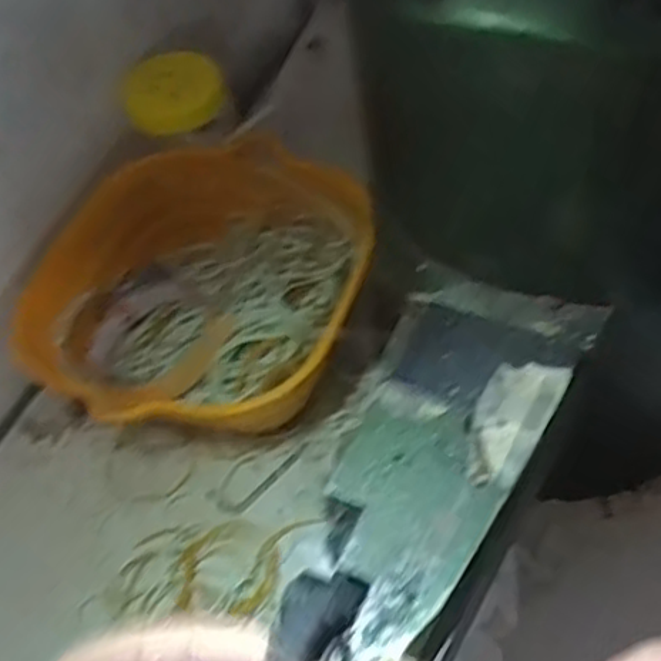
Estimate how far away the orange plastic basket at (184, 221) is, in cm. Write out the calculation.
Opposite edges: (24, 287), (361, 287)
Real span ≈ 22.5 cm
Span in pixels = 361 - 24 = 337 px
Focal length ≈ 840 px
Depth = focal length × real span / span in pixels = 840 × 22.5 / 337 = 56.1 cm
